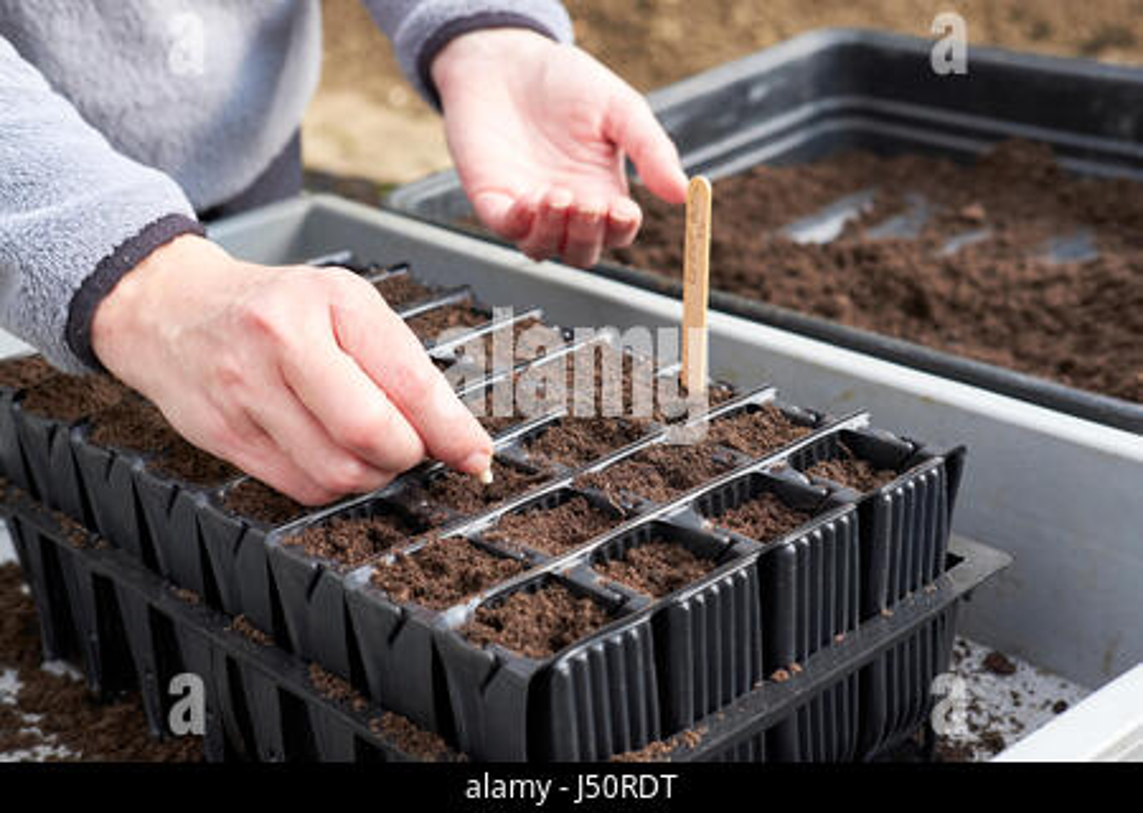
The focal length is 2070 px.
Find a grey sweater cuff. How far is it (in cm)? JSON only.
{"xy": [113, 278], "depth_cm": 80.8}
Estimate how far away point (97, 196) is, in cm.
82.0
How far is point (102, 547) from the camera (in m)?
0.864
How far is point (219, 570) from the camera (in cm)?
80.0
